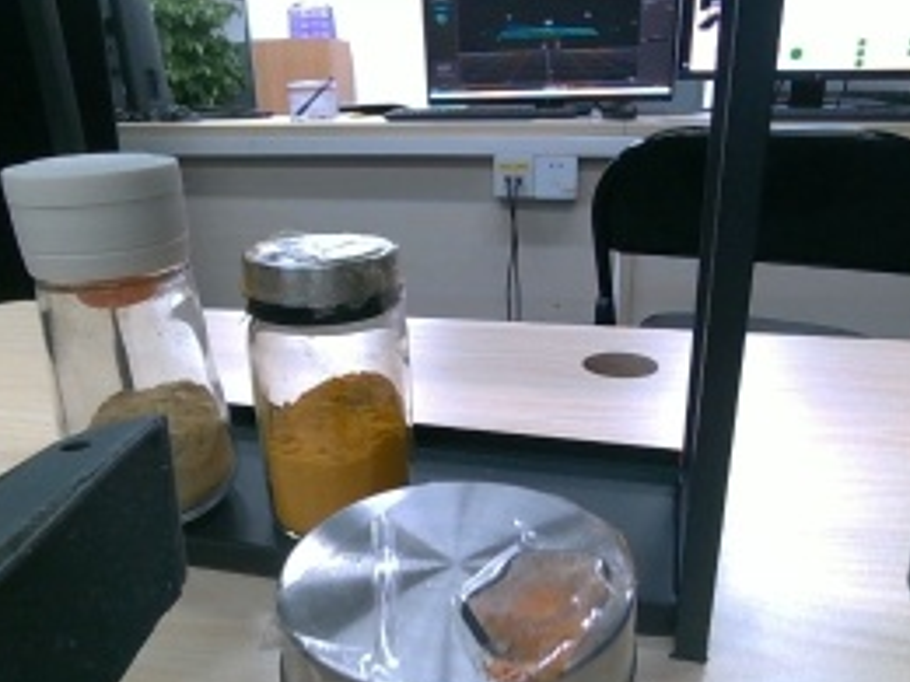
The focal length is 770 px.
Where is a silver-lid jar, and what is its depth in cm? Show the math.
Position in the image: (460, 659)
Edges: (281, 648), (635, 648)
Apparent size = 635 - 281 = 354 px
Real size ~ 5.9 cm
Distance from the camera = focal length * real size / apparent size = 770 * 5.9 / 354 = 12.8 cm
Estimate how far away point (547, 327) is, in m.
0.641
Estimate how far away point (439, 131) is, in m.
1.652
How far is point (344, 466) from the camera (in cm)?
30.9
